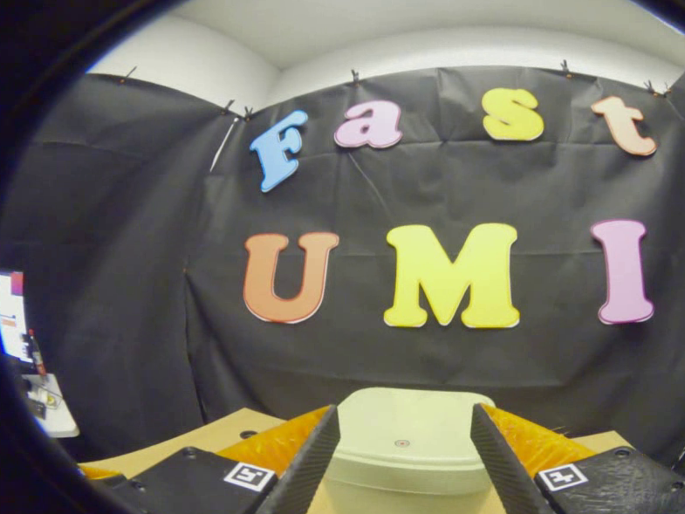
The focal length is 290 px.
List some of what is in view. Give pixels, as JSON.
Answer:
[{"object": "lid", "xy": [406, 432]}, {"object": "bin", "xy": [406, 497]}]

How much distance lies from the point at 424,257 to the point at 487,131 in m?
0.480

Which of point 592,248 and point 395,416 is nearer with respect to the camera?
point 395,416

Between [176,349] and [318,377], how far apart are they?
1.882 feet

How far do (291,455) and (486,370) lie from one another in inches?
25.81

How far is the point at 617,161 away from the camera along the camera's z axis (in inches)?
17.59

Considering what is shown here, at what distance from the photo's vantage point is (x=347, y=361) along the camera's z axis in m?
0.715

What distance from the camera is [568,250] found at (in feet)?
1.713

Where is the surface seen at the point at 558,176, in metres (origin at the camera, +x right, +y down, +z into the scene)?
(0.561, -0.277, 0.563)

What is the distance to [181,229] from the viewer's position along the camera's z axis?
3.053 feet

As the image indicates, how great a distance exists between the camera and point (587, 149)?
50.8 cm

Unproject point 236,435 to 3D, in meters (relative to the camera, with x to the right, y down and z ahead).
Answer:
(-0.353, 0.553, 0.609)

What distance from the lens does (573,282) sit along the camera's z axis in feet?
1.637

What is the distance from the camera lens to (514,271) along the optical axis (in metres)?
0.595

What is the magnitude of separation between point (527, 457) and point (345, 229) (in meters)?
0.783

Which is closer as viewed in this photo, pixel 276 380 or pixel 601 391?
pixel 601 391

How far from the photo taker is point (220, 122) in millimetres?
1046

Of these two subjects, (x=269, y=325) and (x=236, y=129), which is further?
(x=236, y=129)
